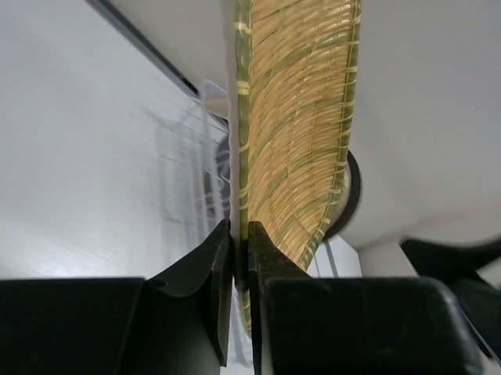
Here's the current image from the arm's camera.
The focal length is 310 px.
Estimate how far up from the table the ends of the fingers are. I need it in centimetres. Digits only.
25.6
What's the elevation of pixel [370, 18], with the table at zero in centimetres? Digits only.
35.6
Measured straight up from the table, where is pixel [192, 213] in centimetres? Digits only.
0.0
